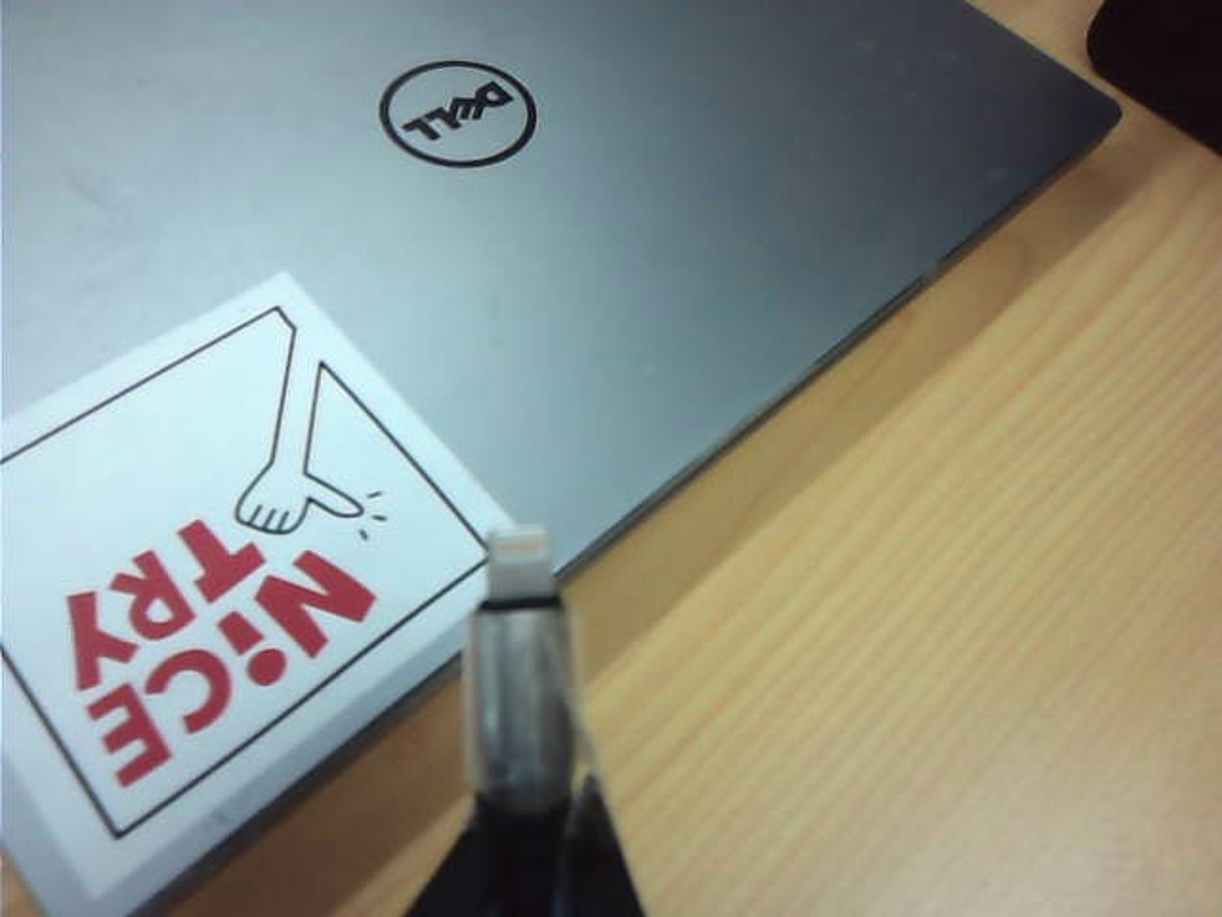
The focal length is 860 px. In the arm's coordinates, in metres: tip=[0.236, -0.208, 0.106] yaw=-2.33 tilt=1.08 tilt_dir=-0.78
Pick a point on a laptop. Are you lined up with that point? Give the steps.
Laptop: pixel (596, 228)
Spot straight below the gripper: (542, 808)
Offset right in the picture ≈ 0.002 m
Offset up in the picture ≈ 0.146 m
Picture right, in the arm's axes = (cos(yaw), sin(yaw)) = (cos(-2.33), sin(-2.33)) = (-0.688, -0.725)
Picture up, in the arm's axes = (-sin(yaw), cos(yaw)) = (0.725, -0.688)
Move = offset right × picture right + offset up × picture up = 0.002 × (-0.688, -0.725) + 0.146 × (0.725, -0.688) = (0.104, -0.102) m
Goal = tip + move = (0.236, -0.208) + (0.104, -0.102) = (0.340, -0.310) m
Distance to move = √(0.104² + (-0.102)²) = 0.146 m
Lined up (within 0.02 m)? 0.146 ≥ 0.02, so no
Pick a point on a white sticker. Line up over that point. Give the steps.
White sticker: pixel (243, 535)
Spot straight below the gripper: (542, 808)
Offset right in the picture ≈ -0.062 m
Offset up in the picture ≈ 0.058 m
Picture right, in the arm's axes = (cos(yaw), sin(yaw)) = (cos(-2.33), sin(-2.33)) = (-0.688, -0.725)
Picture up, in the arm's axes = (-sin(yaw), cos(yaw)) = (0.725, -0.688)
Move = offset right × picture right + offset up × picture up = -0.062 × (-0.688, -0.725) + 0.058 × (0.725, -0.688) = (0.085, 0.005) m
Goal = tip + move = (0.236, -0.208) + (0.085, 0.005) = (0.321, -0.203) m
Distance to move = √(0.085² + 0.005²) = 0.085 m
Lined up before the move (within 0.02 m)? 0.085 ≥ 0.02, so no
